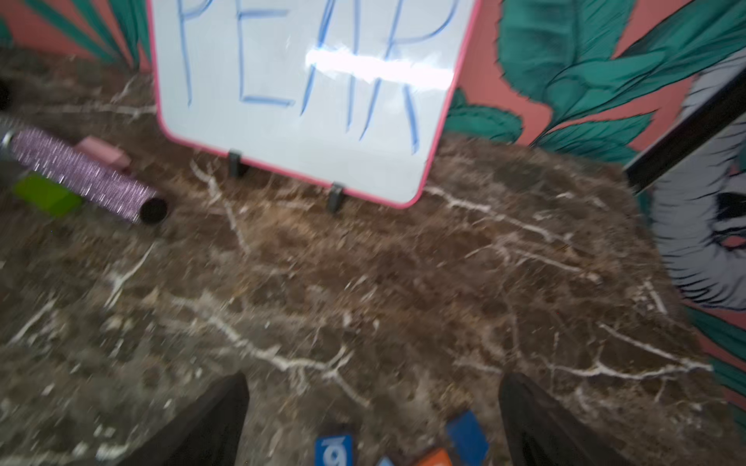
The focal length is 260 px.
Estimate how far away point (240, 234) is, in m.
0.306
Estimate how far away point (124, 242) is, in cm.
28.7
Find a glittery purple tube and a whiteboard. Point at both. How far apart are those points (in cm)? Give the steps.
Glittery purple tube: pixel (79, 170), depth ≈ 28.4 cm
Whiteboard: pixel (314, 86), depth ≈ 28.4 cm
Gap across the image ≈ 27.1 cm
Depth gap = 28.4 − 28.4 = 0.0 cm
Distance = √(gap across the image² + depth gap²) = √(27.1² + 0.0²) = 27.1 cm
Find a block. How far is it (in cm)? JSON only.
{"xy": [464, 431], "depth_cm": 22.8}
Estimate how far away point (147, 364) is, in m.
0.234
